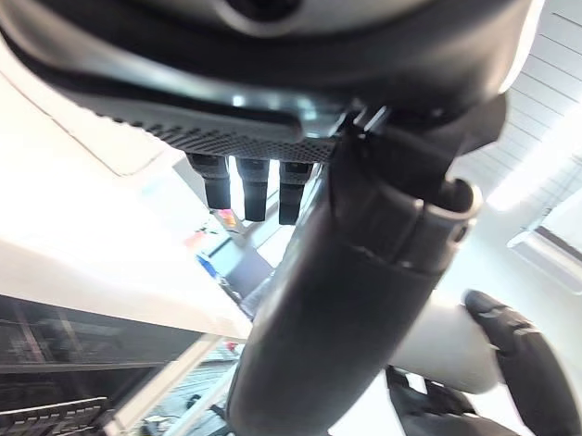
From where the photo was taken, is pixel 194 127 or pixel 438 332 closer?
pixel 194 127

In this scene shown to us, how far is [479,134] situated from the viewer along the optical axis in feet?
0.17

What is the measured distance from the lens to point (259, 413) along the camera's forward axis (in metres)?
0.08

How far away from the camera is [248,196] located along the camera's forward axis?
16.4 centimetres

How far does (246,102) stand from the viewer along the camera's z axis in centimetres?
5.1

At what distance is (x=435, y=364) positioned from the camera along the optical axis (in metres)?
0.20

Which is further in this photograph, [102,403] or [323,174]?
[102,403]

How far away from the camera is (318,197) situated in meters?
0.06

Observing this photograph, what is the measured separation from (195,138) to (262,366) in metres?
0.06

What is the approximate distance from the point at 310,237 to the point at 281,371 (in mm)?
38

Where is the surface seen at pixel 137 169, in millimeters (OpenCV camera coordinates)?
(-461, -144, 865)

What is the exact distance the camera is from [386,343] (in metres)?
0.06

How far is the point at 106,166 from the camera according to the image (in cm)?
77.5

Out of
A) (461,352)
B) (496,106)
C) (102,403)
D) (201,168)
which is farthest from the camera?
(102,403)

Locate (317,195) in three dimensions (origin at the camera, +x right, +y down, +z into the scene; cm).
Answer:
(0.6, -0.5, 6.4)

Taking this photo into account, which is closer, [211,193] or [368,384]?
[368,384]

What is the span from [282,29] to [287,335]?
62mm

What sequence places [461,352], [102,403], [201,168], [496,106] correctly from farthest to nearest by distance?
[102,403]
[461,352]
[201,168]
[496,106]

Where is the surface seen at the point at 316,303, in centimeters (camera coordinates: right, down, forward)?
(0.6, 1.9, 6.3)

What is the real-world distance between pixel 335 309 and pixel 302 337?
0.039 ft

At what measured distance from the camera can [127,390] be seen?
20.89 inches

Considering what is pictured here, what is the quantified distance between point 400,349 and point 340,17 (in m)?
0.21

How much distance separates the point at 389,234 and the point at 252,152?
0.162 ft
